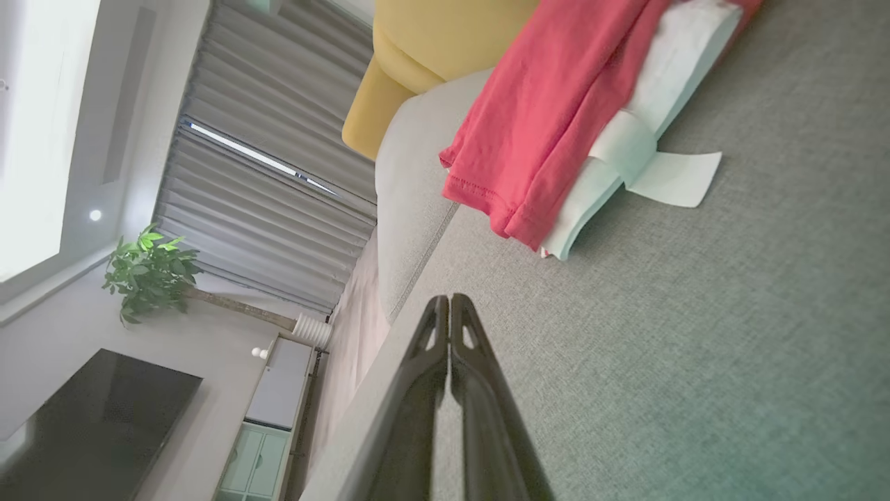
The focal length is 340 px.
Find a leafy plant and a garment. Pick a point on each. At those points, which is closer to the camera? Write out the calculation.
Leafy plant: pixel (153, 270), depth ≈ 282.5 cm
Garment: pixel (557, 89), depth ≈ 18.2 cm
Compare the depths: 18.2 < 282.5
Closer: garment
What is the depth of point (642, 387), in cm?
13.3
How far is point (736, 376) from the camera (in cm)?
10.9
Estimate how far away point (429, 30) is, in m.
0.865
